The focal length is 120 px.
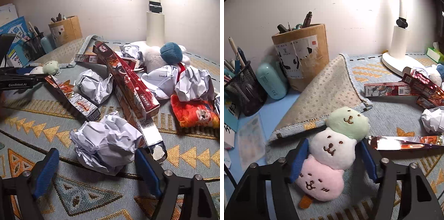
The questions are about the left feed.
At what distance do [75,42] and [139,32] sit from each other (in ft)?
0.657

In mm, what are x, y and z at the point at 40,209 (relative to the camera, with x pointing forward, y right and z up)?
(78, -76, -114)

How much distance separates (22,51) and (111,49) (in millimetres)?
398

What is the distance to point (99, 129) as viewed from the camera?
0.301 feet

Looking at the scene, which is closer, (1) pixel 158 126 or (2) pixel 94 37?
(1) pixel 158 126

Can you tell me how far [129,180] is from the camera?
0.102 metres

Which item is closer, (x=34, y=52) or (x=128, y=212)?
(x=128, y=212)

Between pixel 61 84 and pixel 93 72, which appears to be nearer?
pixel 93 72

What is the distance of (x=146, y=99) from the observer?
11.8 cm

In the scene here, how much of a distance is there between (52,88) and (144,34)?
1.034 feet

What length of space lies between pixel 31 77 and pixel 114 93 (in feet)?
0.518

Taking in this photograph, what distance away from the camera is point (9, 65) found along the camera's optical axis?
0.297m

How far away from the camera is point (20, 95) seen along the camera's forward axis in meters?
0.216

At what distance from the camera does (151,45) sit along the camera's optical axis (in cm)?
26.2

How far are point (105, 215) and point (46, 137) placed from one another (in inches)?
4.90

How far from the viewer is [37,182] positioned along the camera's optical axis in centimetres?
5.4

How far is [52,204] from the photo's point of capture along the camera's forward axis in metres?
0.084

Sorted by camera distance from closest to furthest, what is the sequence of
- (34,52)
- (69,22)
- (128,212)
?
(128,212), (69,22), (34,52)

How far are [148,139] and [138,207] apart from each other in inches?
2.84

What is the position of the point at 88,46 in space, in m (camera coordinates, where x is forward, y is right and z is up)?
(0.320, -0.062, 0.199)

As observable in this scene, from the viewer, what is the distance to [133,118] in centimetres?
13.3

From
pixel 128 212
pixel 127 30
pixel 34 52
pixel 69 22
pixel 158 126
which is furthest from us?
pixel 34 52

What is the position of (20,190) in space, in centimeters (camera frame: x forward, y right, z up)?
(4.1, -5.3, -4.9)
